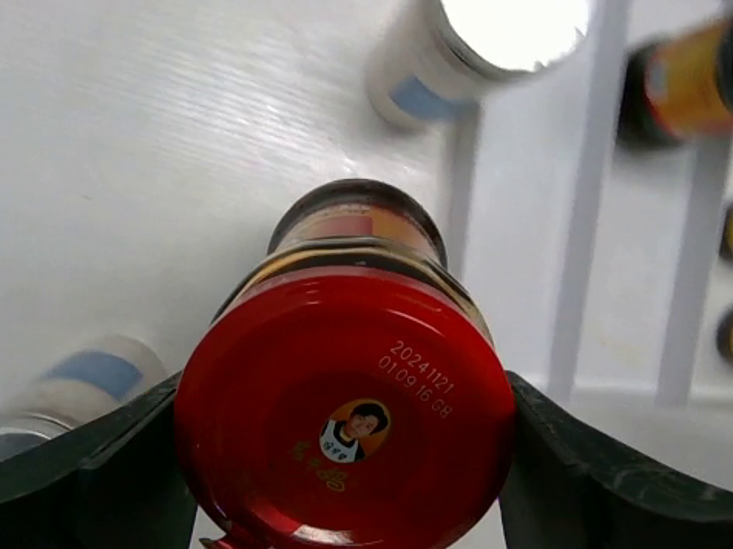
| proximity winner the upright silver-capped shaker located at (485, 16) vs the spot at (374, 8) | the upright silver-capped shaker located at (485, 16) |
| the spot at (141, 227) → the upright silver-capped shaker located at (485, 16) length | 22.1 cm |
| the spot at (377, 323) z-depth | 10.4 cm |
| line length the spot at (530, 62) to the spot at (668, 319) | 25.4 cm |
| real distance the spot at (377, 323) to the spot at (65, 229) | 28.8 cm |
